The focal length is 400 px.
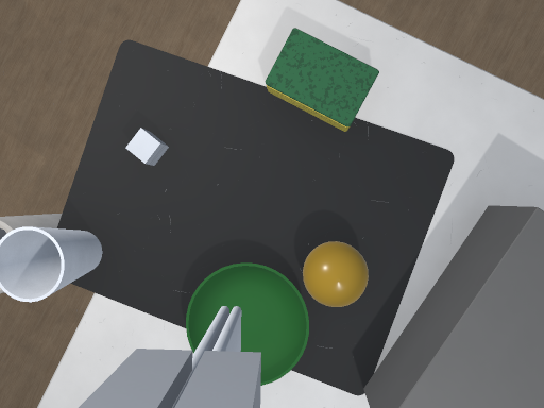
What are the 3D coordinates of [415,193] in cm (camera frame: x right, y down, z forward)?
(15.8, -1.1, 43.9)

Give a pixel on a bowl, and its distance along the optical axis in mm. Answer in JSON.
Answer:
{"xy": [261, 315], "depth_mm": 449}

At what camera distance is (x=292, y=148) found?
0.448m

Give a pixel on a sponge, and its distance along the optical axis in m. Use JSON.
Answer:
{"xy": [321, 79], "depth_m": 0.411}

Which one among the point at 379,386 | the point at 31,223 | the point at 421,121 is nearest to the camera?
the point at 379,386

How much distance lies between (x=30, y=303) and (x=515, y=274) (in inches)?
49.25

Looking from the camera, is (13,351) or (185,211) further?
(13,351)

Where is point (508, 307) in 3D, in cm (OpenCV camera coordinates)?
(20.3, 8.9, 34.5)

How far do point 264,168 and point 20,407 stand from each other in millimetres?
1206

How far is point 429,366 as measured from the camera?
1.149 feet

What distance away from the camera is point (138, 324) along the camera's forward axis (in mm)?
465

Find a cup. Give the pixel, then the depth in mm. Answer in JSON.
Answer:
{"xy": [41, 262], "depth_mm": 434}

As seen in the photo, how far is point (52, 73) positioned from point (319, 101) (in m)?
1.044

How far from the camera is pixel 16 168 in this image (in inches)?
45.92

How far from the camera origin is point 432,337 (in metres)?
0.373

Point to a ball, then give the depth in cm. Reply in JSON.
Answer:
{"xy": [335, 274], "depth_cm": 38.1}

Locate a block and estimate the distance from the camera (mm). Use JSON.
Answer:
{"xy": [147, 147], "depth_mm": 432}

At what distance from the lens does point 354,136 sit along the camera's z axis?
0.443m

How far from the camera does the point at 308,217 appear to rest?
44.8cm

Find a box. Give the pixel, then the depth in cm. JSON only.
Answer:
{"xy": [476, 325], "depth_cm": 34.7}

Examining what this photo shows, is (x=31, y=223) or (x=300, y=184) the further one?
(x=31, y=223)

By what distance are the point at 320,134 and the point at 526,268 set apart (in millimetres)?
235

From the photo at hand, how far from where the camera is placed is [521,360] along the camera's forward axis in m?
0.345
